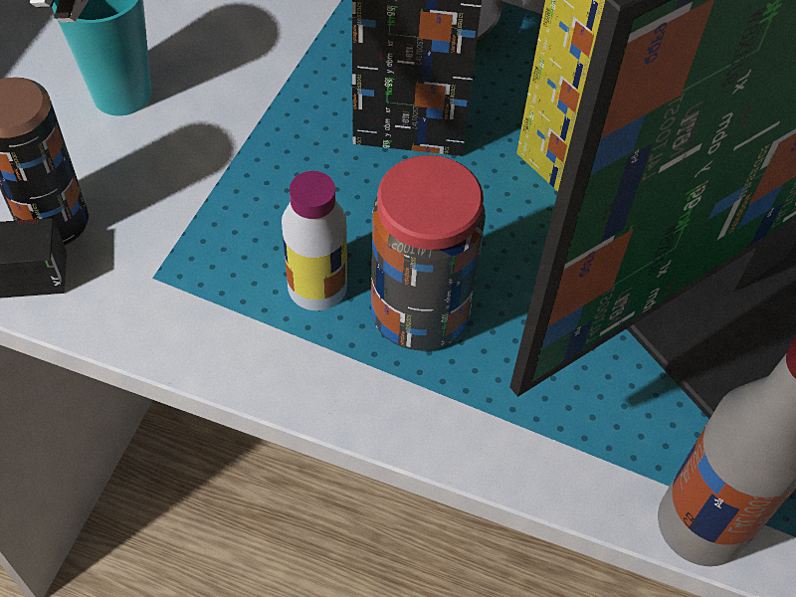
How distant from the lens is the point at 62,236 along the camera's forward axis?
0.822m

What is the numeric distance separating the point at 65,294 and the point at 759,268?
1.670ft

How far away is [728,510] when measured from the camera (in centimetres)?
64.3

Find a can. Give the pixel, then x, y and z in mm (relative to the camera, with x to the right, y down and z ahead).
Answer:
(37, 160), at (-244, -93, 750)

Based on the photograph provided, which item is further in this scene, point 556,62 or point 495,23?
point 495,23

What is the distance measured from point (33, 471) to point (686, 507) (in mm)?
925

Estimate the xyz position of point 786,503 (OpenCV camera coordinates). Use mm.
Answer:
(259, 137, 741)

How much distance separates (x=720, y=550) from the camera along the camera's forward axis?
0.692 meters

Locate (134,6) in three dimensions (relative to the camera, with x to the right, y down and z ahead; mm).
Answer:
(-194, -215, 819)

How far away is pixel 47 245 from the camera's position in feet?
2.565

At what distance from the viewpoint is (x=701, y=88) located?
502 mm

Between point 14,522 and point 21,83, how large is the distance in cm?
77.0

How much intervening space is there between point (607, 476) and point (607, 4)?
41.0cm

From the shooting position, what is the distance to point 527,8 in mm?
989

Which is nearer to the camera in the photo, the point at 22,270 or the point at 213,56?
the point at 22,270

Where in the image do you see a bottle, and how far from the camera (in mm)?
[314, 243], 742 mm

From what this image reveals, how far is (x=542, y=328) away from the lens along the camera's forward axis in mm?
610

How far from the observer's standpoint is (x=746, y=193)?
64.4 centimetres

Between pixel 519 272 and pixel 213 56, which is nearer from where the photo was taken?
pixel 519 272
